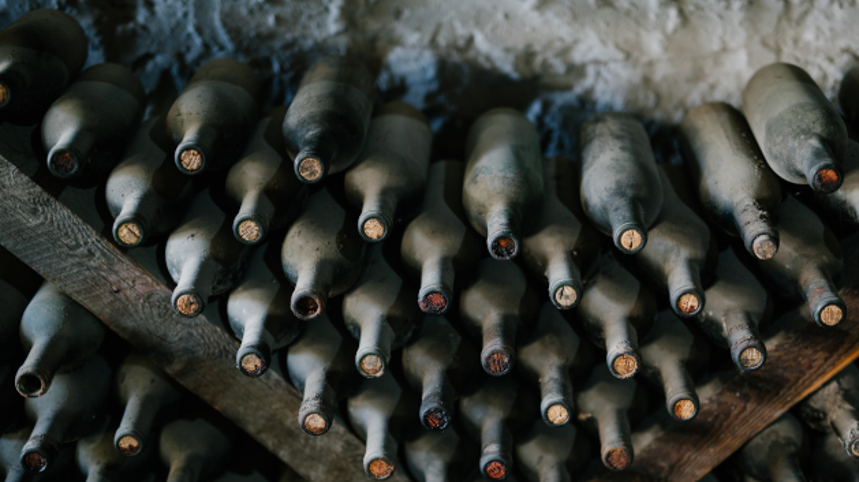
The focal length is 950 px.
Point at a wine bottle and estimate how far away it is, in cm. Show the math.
Pixel: (731, 175)
Edge pixels: (699, 105), (769, 258)
Apparent size = √((769 − 699)² + (258 − 105)²) = 168 px
Actual size ≈ 17.5 cm
Distance from the camera = focal length × actual size / apparent size = 950 × 17.5 / 168 = 99.0 cm
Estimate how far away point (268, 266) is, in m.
0.99
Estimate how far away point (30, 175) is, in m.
0.93
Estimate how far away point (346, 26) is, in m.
1.23
